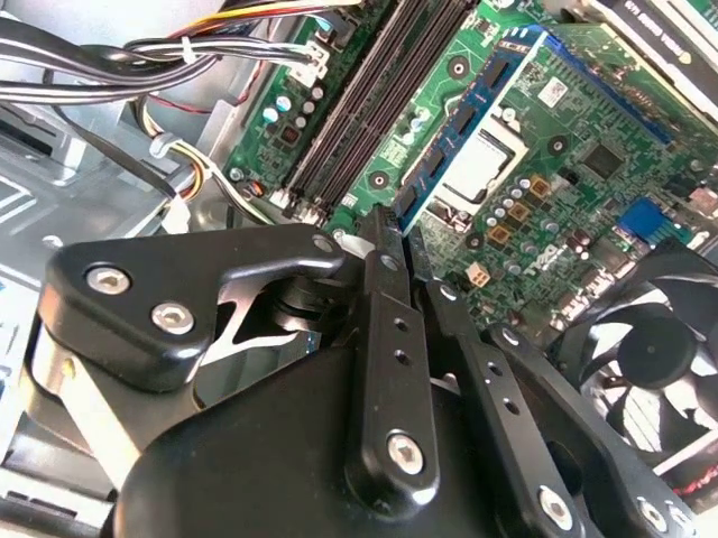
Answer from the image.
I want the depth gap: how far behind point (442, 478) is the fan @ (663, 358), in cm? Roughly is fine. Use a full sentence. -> Depth-wise, the fan @ (663, 358) exceeds point (442, 478) by 13 centimetres.
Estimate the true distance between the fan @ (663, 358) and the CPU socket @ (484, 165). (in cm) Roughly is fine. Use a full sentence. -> A straight line from the fan @ (663, 358) to the CPU socket @ (484, 165) would be 13 centimetres long.
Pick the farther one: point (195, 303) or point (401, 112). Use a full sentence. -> Checking point (195, 303) against point (401, 112), the farther from the camera turns out to be point (401, 112).
